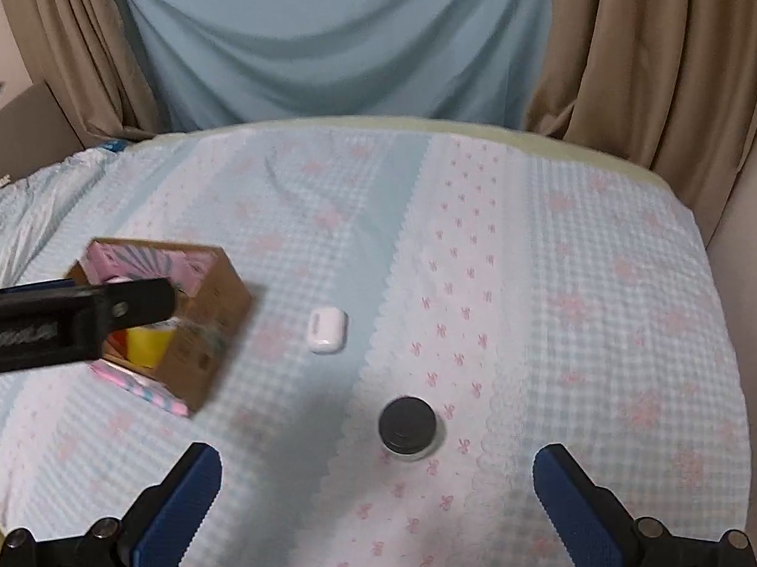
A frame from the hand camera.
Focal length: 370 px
the small black-lidded jar_width - 49 mm
closer: the white earbud case or the small black-lidded jar - the small black-lidded jar
the white earbud case width (real) - 42 mm
